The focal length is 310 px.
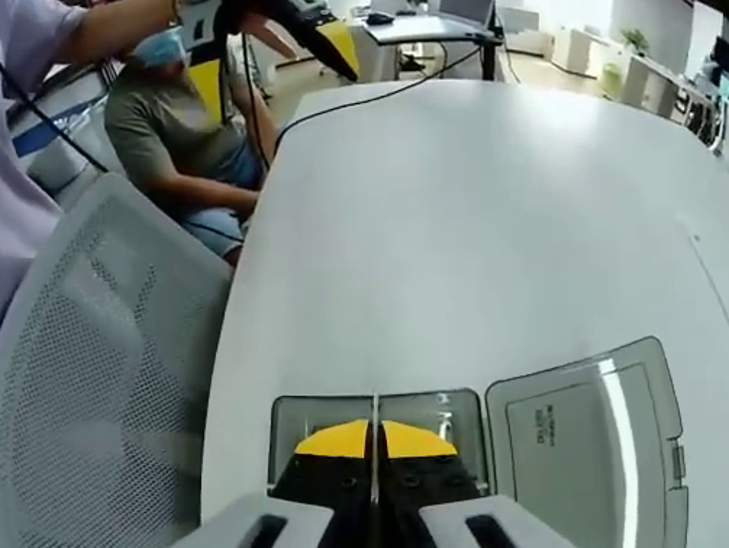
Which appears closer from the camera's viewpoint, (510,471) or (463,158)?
(510,471)

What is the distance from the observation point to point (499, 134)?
39.8 centimetres

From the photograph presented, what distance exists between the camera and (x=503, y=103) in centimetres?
47.5

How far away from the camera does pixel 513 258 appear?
25.8cm

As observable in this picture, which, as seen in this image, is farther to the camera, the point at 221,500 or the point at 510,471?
the point at 221,500

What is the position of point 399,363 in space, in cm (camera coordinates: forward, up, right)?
(21.5, -6.5, 2.5)

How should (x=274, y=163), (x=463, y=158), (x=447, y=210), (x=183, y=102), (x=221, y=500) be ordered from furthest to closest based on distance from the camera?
1. (x=183, y=102)
2. (x=274, y=163)
3. (x=463, y=158)
4. (x=447, y=210)
5. (x=221, y=500)

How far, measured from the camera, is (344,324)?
239 millimetres

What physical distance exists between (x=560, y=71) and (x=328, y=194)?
472.8 centimetres

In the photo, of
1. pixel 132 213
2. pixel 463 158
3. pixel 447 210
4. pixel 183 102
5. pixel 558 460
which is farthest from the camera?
pixel 183 102

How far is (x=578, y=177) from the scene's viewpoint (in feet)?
1.066

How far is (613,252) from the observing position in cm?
24.7

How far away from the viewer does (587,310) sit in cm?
21.5

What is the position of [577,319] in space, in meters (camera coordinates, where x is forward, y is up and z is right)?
(0.213, -0.037, 0.182)

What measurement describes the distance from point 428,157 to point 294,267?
0.223m

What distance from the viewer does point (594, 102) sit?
515 millimetres

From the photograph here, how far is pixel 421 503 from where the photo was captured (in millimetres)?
58

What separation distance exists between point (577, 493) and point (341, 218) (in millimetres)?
309

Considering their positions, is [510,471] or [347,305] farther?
[347,305]

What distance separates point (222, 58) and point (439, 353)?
25.0 cm

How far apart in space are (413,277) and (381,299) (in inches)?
1.35

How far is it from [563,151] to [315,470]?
0.493 metres

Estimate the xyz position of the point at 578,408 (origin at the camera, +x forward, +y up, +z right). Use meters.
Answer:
(0.129, -0.074, 0.121)
